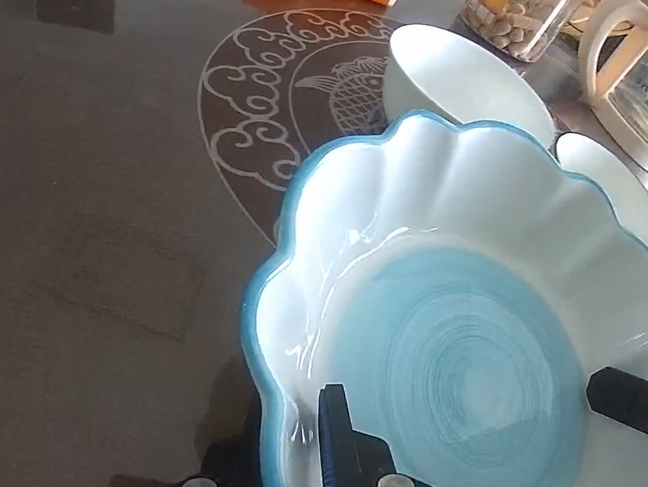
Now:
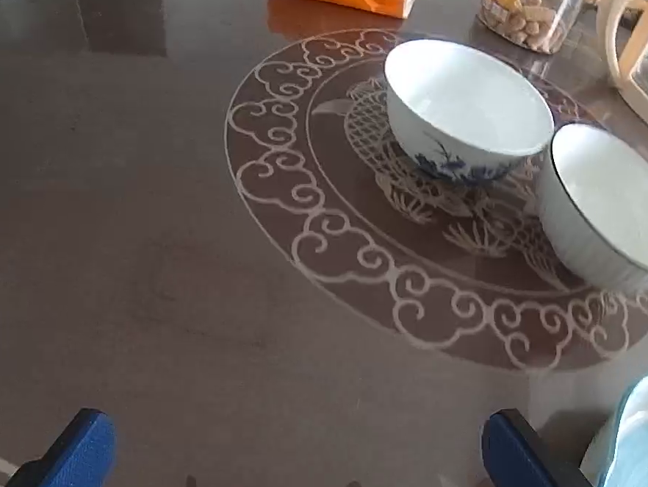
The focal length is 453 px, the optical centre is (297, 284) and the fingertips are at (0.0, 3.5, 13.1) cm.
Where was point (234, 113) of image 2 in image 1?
[210, 75]
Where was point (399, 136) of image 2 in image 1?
[392, 118]
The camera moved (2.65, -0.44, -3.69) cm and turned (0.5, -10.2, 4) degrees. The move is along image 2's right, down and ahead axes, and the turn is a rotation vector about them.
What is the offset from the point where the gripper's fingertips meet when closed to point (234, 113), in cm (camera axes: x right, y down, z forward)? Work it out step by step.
In image 1: (210, 75)
Lens distortion: too large to triangulate
Depth ≈ 29.6 cm
Right of the camera ≈ -4.3 cm
Down from the camera ≈ -11.8 cm
From the fingertips = (right, down, depth) - fingertips = (-4.3, -11.8, 29.6) - (0.0, 3.5, 13.1) = (-4.3, -15.3, 16.5) cm
Between the fingers? no
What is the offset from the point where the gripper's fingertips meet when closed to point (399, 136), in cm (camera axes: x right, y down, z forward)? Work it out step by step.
In image 1: (392, 118)
Lens distortion: small
Corrected for the turn = (392, 118) rotated by (-0.5, 10.2, -4) degrees = (467, 104)
Parallax in x = 467 - 399 = 68 px
Pixels from centre = 467 - 297 = 170 px
Depth = (focal length · move right - pixels from centre · move ahead) / parallax = (453 · 2.65 - 170 · (-3.69)) / 68 = (1200.45 - (-627.3)) / 68 = 1827.75 / 68 = 26.9 cm
Right of the camera ≈ 6.4 cm
Down from the camera ≈ -9.3 cm
From the fingertips = (right, down, depth) - fingertips = (6.4, -9.3, 26.9) - (0.0, 3.5, 13.1) = (6.4, -12.8, 13.8) cm
Between the fingers? no
